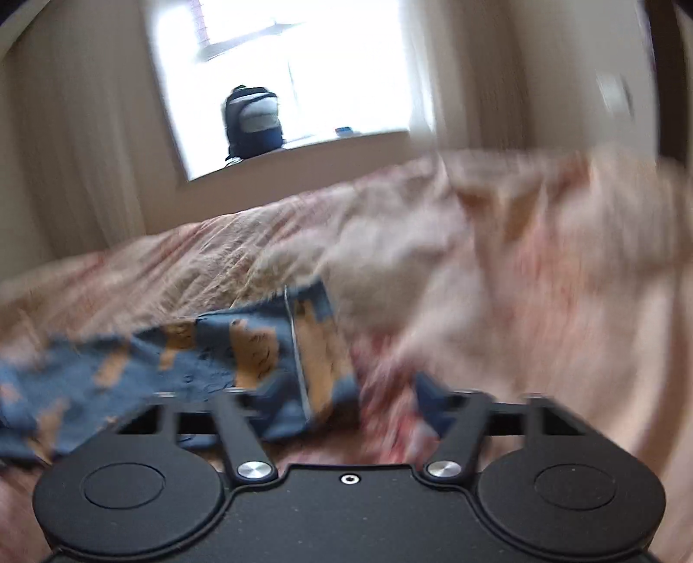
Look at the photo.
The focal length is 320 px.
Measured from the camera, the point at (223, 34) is 1.67 m away.
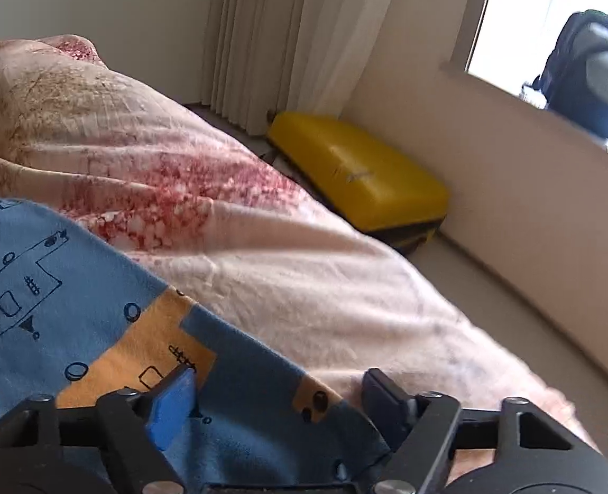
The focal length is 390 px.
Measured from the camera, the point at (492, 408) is 0.16 m away.
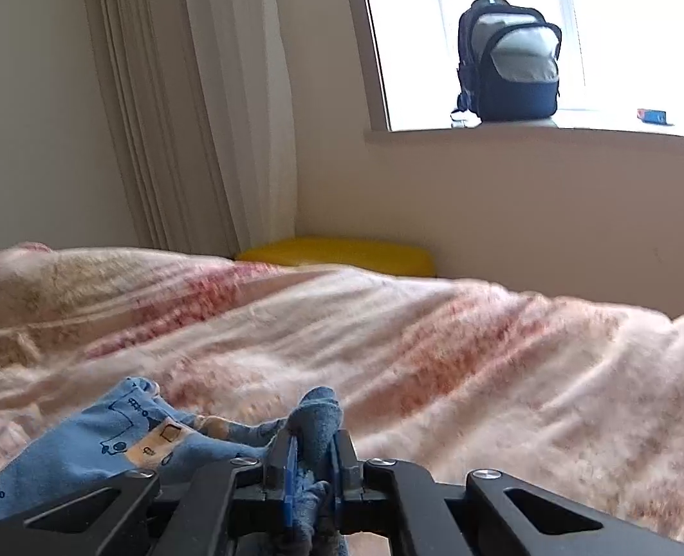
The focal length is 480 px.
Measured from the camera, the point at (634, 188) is 1.22 m away.
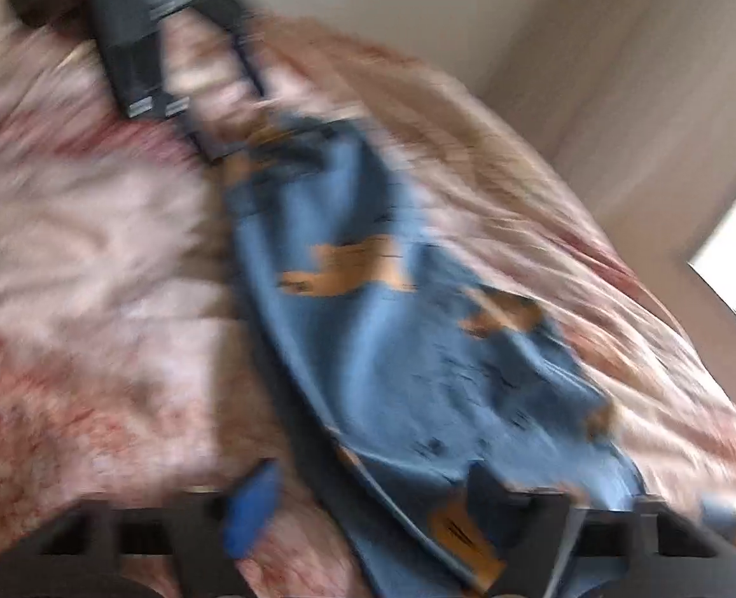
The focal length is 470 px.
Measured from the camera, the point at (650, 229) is 1.58 m away.
